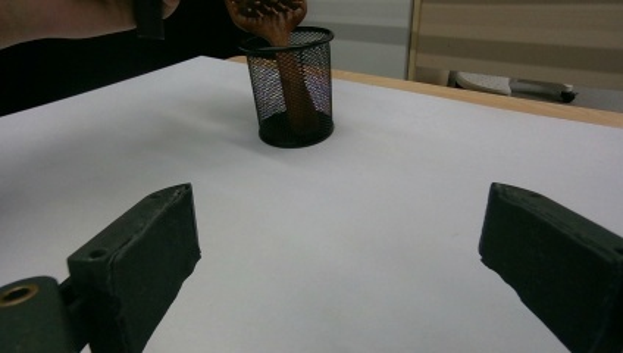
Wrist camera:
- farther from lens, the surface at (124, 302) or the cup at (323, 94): The cup at (323, 94).
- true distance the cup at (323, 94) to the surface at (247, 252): 0.169m.
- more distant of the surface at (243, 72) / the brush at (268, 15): The surface at (243, 72).
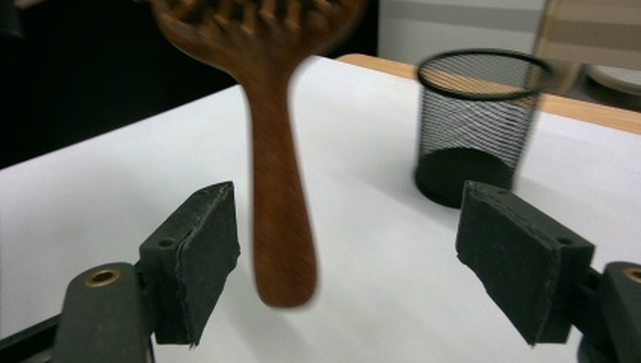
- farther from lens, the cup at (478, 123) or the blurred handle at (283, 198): The cup.
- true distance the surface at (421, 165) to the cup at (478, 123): 0.069m.
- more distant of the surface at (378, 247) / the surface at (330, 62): The surface at (330, 62).
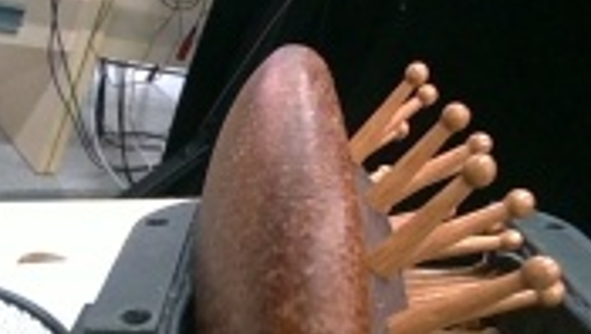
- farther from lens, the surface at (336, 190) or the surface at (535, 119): The surface at (535, 119).
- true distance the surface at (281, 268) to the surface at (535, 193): 1.327m.
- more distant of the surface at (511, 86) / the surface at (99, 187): The surface at (99, 187).
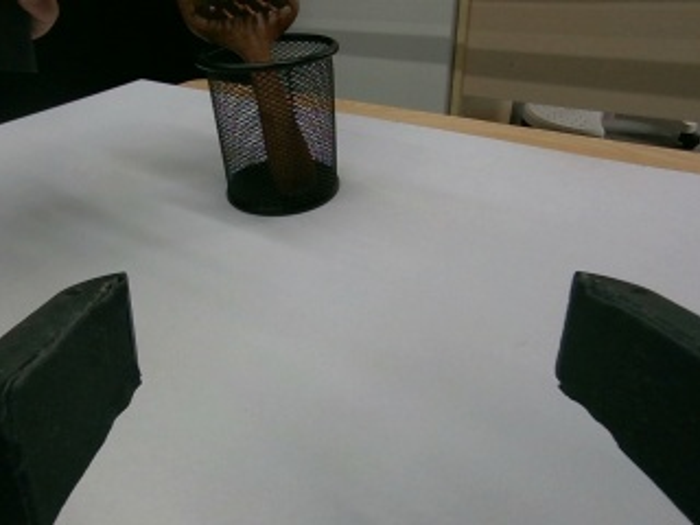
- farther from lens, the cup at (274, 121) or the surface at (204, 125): The surface at (204, 125).
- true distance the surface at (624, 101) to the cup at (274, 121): 1.289m.
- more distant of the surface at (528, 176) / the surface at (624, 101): The surface at (624, 101).
